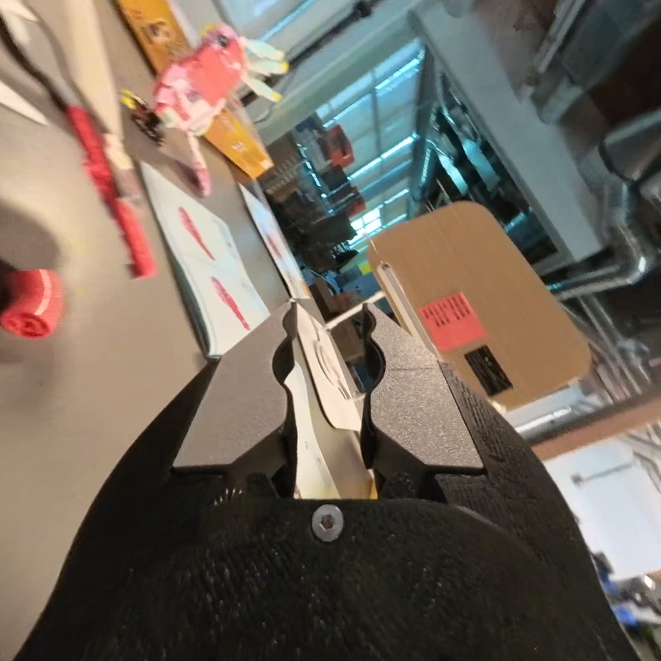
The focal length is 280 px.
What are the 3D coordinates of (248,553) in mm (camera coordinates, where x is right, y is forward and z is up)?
(-14, 46, -37)

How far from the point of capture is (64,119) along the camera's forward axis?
193 mm

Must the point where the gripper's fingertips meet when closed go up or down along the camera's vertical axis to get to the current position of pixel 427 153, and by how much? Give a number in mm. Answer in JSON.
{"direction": "up", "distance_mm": 3063}

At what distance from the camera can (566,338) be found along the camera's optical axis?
0.413 meters

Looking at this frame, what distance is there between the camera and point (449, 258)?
0.464 metres

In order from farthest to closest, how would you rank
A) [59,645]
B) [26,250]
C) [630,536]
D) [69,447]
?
[630,536] → [26,250] → [69,447] → [59,645]

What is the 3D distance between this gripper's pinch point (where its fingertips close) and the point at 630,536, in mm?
6223

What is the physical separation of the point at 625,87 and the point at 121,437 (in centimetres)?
364.0

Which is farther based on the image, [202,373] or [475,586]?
[202,373]

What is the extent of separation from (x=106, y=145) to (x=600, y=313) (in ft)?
12.724

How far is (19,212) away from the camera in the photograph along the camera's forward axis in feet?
0.447

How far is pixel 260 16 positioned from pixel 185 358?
12.656 ft

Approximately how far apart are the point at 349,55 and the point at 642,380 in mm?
4191

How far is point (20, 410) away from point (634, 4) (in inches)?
115.01

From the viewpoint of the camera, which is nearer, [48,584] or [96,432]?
[48,584]

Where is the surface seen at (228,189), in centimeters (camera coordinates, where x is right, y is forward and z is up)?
(-16.8, 45.6, 23.2)

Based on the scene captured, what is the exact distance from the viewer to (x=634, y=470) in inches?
149.61

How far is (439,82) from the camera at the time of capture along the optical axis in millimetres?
3308

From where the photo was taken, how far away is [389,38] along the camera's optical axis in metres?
2.908

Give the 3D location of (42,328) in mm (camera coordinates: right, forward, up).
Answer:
(-117, 113, 1)

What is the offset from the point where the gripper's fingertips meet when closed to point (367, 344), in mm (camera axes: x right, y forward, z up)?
(15, -46, -19)

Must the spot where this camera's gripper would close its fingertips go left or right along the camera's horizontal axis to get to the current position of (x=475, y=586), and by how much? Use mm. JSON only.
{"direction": "right", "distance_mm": 23}

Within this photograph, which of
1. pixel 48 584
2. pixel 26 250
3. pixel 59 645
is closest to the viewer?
pixel 59 645

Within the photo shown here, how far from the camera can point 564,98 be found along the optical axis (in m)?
2.183

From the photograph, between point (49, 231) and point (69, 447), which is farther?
point (49, 231)

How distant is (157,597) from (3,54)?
0.206 meters

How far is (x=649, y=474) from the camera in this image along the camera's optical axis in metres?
3.754
